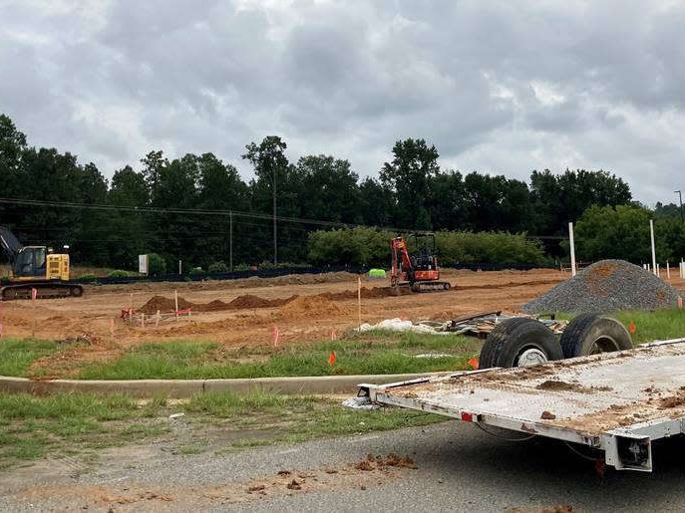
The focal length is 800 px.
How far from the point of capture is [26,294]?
38.7m

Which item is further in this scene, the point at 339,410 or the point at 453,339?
the point at 453,339

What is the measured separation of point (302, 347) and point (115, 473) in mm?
6987

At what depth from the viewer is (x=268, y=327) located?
2091 cm

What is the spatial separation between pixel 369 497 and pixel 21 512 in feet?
7.10

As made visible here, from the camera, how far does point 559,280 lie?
49668 millimetres

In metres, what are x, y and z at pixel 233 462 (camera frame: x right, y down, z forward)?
(-0.83, 1.57, 6.07)

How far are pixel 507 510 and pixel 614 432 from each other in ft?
2.74

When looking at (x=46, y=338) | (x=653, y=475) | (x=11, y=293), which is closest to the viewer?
(x=653, y=475)

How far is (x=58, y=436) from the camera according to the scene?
7.15 meters

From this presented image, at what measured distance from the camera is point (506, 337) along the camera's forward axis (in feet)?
24.1

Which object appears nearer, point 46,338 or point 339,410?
point 339,410

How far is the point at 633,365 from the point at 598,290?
15.8 m

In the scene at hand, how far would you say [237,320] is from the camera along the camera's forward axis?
2346 centimetres

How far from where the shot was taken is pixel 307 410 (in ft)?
26.8

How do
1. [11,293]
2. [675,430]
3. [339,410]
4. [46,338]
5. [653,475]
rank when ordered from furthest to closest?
[11,293], [46,338], [339,410], [653,475], [675,430]

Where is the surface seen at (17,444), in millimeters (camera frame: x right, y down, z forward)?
(-2795, 1621, 6816)

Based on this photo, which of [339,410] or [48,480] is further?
[339,410]

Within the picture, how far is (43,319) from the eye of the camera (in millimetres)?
26157

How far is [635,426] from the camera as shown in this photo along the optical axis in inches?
182

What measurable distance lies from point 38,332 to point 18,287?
1894 cm

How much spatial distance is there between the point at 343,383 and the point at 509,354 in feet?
8.93

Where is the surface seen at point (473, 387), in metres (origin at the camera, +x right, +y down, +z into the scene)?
(1.02, 1.02, 6.21)
